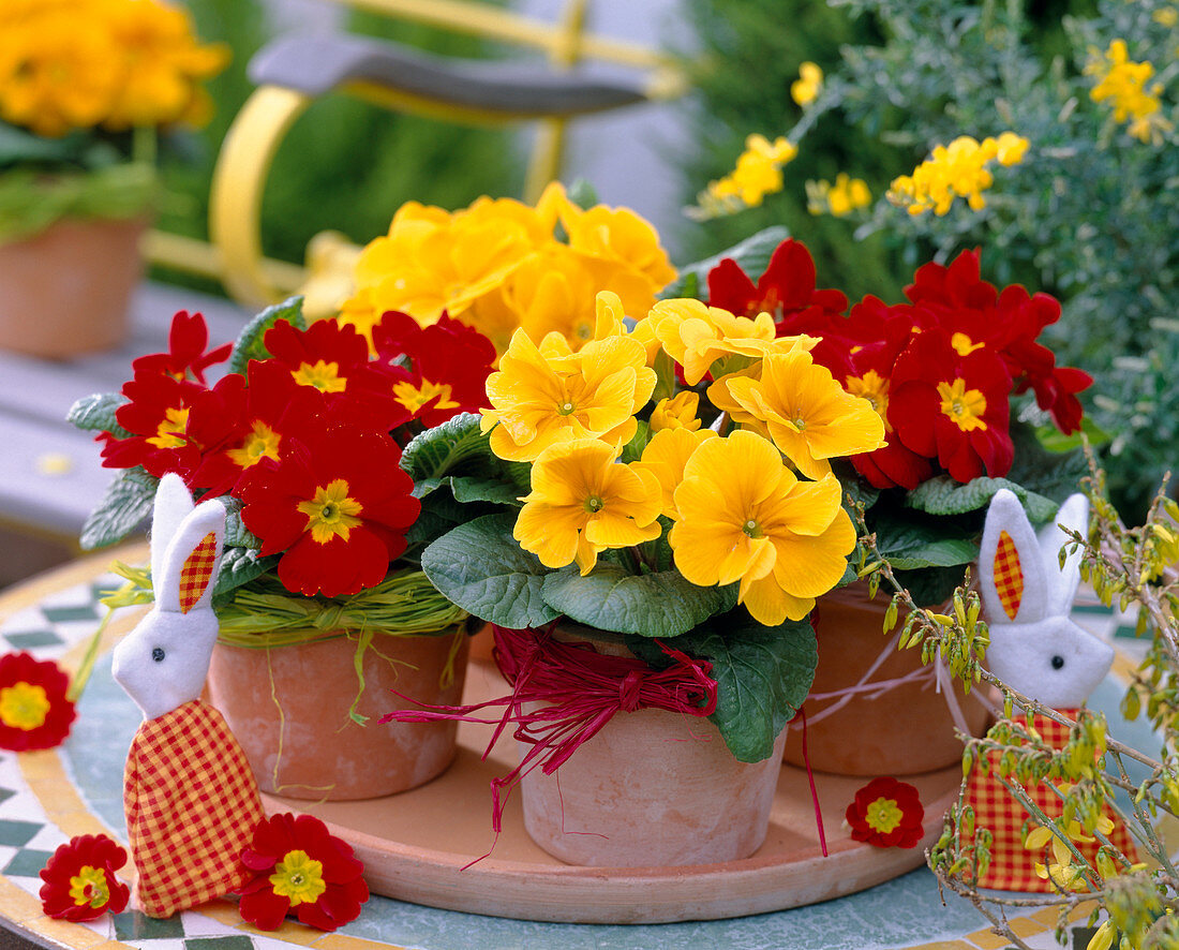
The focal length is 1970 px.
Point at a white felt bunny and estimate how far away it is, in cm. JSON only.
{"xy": [178, 726], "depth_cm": 66.3}
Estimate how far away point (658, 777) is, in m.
0.659
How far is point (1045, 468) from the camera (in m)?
0.760
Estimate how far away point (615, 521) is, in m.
0.623
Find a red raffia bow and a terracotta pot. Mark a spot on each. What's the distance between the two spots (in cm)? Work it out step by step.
Red raffia bow: at (572, 699), depth ≈ 64.8 cm
Terracotta pot: at (651, 796), depth ≈ 66.4 cm
Difference in the image plane ≈ 4.3 cm
Depth difference = 66.4 - 64.8 = 1.6 cm
Distance = sqrt(difference in the image plane^2 + depth difference^2) = sqrt(4.3^2 + 1.6^2) = 4.6 cm
